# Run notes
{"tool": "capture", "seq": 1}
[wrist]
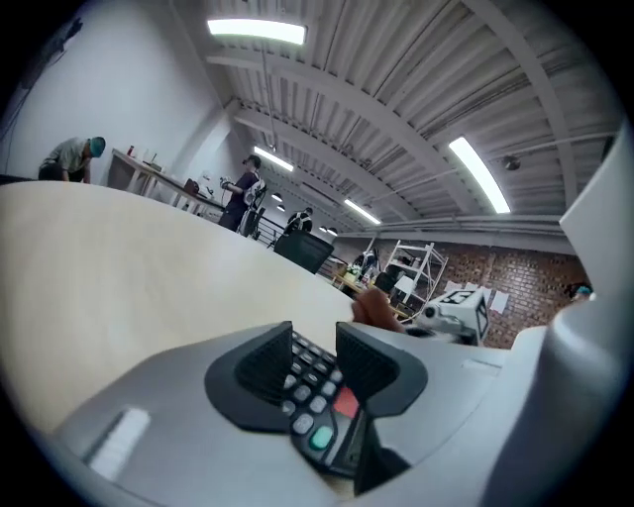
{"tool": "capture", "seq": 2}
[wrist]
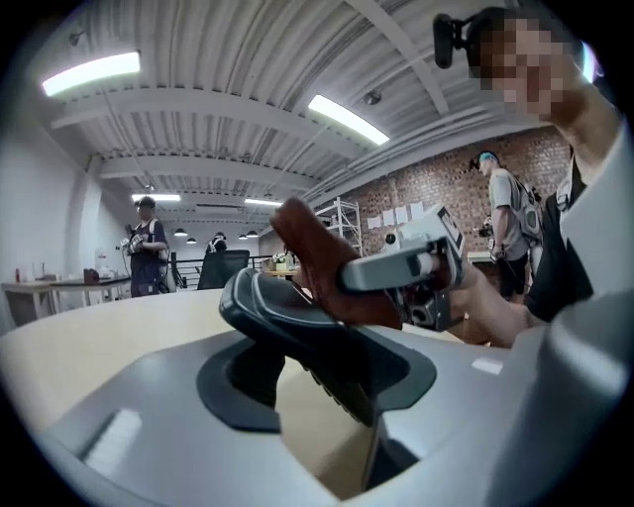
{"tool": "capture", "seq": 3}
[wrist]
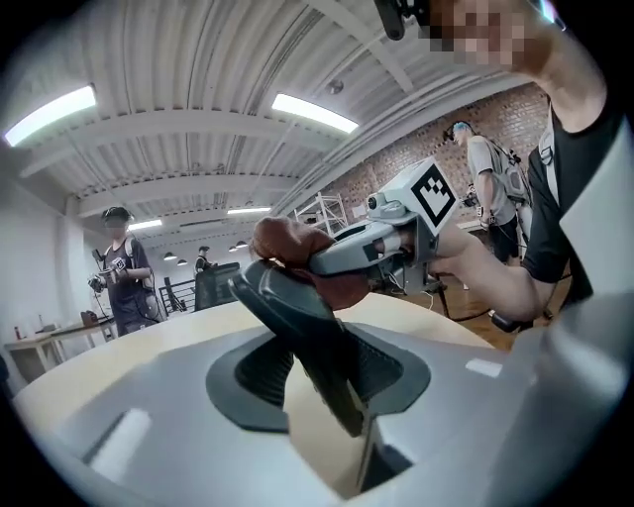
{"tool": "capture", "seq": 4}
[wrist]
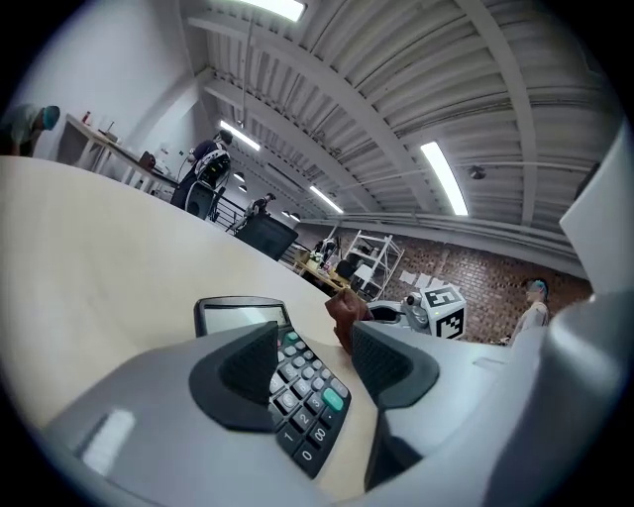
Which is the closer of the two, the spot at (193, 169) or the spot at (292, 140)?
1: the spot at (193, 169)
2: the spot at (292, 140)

1

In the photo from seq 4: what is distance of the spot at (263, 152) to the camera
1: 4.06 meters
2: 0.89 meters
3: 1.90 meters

1

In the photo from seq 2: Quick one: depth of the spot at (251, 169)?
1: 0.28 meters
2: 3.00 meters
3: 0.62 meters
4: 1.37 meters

2

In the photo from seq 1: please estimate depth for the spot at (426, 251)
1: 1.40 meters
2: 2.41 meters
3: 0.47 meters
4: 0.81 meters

2

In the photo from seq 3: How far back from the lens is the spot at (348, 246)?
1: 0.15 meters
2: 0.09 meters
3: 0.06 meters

1

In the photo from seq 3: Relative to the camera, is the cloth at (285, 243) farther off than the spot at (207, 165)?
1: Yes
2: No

2

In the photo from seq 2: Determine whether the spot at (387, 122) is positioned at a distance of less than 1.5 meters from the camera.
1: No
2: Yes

1

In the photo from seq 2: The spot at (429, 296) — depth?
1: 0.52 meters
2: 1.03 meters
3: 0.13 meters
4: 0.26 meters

3

